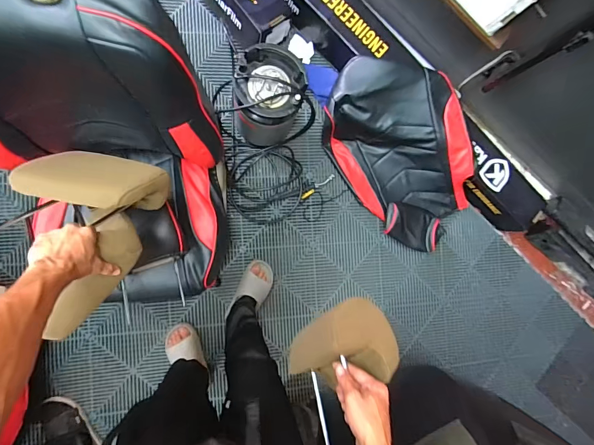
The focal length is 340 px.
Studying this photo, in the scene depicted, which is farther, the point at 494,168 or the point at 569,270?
the point at 569,270

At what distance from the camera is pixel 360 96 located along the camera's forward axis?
129.1 cm

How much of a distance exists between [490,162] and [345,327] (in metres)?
1.150

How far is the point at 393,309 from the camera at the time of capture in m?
1.468

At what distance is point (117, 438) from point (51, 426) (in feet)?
2.764

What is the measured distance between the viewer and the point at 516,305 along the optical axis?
1.577 metres

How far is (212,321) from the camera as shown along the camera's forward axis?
132.9cm

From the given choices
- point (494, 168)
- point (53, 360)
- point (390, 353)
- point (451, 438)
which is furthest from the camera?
point (494, 168)

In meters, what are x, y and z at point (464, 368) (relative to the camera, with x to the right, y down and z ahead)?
(0.750, 0.655, 1.532)

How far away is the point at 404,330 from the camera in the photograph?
149.2 cm

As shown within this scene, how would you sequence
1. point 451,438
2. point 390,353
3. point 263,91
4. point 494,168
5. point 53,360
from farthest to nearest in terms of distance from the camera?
point 494,168, point 53,360, point 263,91, point 451,438, point 390,353

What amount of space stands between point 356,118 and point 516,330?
121.5 cm

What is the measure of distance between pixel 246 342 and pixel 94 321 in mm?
608

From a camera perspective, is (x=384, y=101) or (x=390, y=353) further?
(x=384, y=101)

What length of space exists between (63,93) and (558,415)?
2.211 meters

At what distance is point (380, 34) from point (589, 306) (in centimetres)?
164.4

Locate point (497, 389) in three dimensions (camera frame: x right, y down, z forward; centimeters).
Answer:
(89.3, 74.4, 152.0)

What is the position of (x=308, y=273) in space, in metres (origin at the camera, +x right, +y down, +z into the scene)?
(0.048, 0.208, 1.399)

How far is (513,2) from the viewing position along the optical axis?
0.862 m

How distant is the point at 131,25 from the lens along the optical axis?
0.513 m

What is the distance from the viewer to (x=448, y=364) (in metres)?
1.516

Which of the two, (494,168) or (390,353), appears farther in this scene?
(494,168)

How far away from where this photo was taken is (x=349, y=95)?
1.280 m
